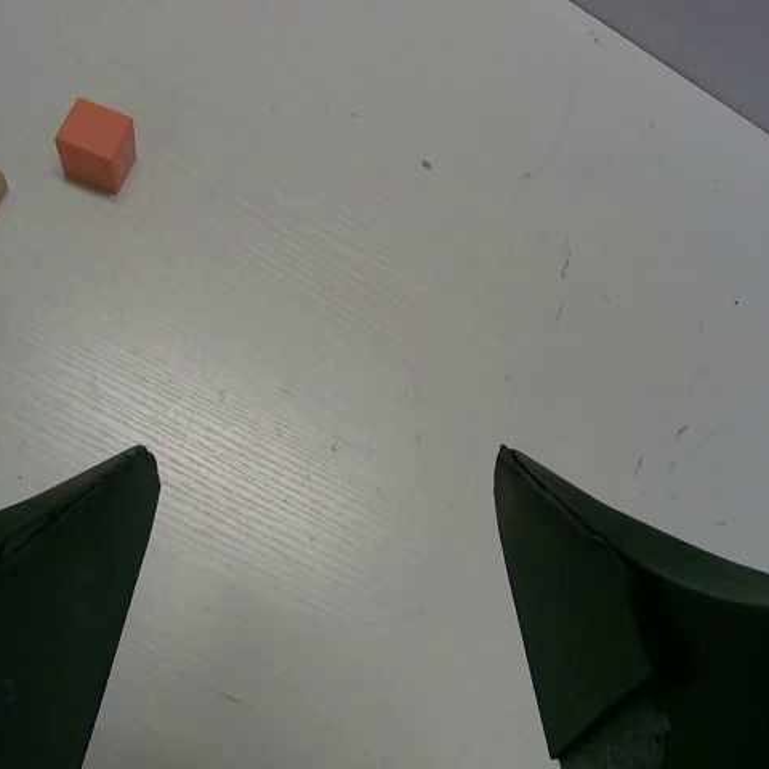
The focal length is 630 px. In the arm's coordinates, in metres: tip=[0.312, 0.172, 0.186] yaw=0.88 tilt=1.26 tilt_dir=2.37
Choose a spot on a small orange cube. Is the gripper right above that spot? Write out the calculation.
Small orange cube: pixel (96, 143)
Where the gripper would land: (250, 547)
Offset right in the picture ≈ -0.093 m
Offset up in the picture ≈ 0.191 m
Picture right, in the arm's axes = (cos(yaw), sin(yaw)) = (cos(0.88), sin(0.88)) = (0.637, 0.771)
Picture up, in the arm's axes = (-sin(yaw), cos(yaw)) = (-0.771, 0.637)
Move = offset right × picture right + offset up × picture up = -0.093 × (0.637, 0.771) + 0.191 × (-0.771, 0.637) = (-0.207, 0.050) m
New position = tip + move = (0.312, 0.172) + (-0.207, 0.050) = (0.105, 0.222) m
Length of the move = √((-0.207)² + 0.050²) = 0.213 m
Lined up (within 0.02 m)? 0.213 ≥ 0.02, so no
